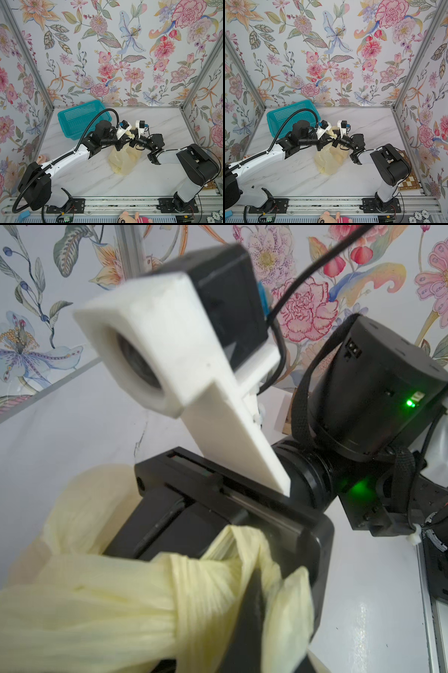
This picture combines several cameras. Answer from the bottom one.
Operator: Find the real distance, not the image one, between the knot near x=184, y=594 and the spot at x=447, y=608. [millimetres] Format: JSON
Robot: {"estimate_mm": 416}
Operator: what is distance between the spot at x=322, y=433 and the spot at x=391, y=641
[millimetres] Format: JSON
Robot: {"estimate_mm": 306}
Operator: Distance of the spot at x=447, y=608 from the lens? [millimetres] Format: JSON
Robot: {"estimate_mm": 299}
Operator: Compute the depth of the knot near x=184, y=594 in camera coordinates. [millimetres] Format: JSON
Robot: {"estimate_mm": 83}
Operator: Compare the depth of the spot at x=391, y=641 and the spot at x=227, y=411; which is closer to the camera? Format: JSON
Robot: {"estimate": "spot at x=227, y=411"}
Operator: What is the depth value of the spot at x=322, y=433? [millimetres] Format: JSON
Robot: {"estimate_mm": 138}
